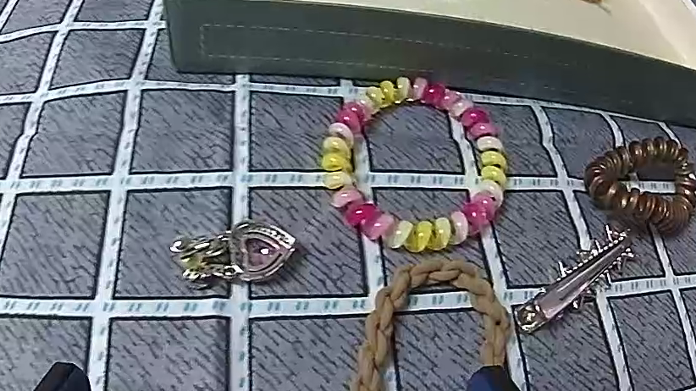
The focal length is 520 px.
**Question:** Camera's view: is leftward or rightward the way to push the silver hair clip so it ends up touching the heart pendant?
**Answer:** leftward

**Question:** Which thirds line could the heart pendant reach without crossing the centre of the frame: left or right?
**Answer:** left

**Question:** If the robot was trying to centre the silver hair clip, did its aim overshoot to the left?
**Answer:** yes

